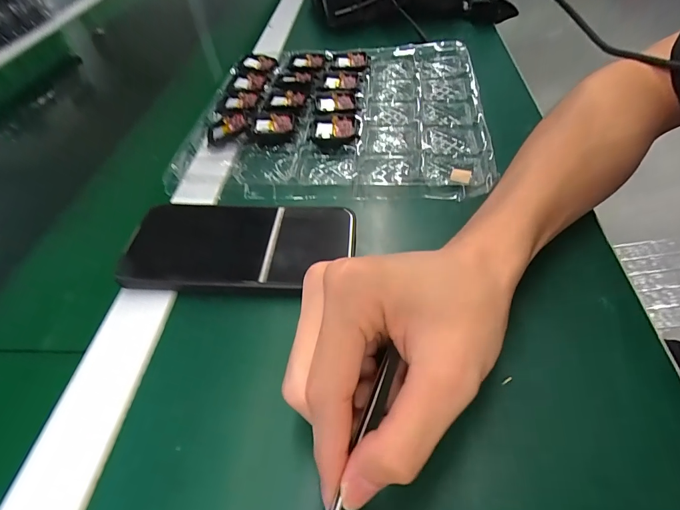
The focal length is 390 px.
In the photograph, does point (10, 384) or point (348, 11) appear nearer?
point (348, 11)

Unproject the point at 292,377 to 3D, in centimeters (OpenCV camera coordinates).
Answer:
(-2.1, 5.4, 17.1)

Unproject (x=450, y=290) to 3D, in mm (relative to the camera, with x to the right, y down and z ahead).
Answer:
(50, 16, 174)

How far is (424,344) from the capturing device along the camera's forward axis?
0.16 m

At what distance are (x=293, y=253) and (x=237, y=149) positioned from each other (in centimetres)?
15.4

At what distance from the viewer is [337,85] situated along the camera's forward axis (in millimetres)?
431

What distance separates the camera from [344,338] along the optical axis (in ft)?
0.51

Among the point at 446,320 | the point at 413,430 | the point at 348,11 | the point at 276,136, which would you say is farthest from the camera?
the point at 348,11

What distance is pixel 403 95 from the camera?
1.385 ft

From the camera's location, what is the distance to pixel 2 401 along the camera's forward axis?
124.6 centimetres

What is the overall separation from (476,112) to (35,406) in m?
1.59

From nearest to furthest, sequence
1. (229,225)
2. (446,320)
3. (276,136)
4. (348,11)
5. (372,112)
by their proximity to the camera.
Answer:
(446,320), (229,225), (276,136), (372,112), (348,11)

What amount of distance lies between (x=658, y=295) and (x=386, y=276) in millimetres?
1216

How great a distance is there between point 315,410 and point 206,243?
0.17 meters

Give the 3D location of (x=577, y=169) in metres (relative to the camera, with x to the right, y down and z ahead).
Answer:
(0.152, -0.054, 0.249)

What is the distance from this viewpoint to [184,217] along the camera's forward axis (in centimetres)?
29.9

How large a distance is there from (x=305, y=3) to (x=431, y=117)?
15.95 inches

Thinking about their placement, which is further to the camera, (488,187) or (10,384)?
(10,384)

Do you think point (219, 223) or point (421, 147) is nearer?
point (219, 223)

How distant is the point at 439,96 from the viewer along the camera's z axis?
41.7 centimetres

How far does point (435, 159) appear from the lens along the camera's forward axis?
0.34 metres

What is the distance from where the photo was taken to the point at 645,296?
1051 mm

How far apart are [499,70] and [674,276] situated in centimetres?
89.5
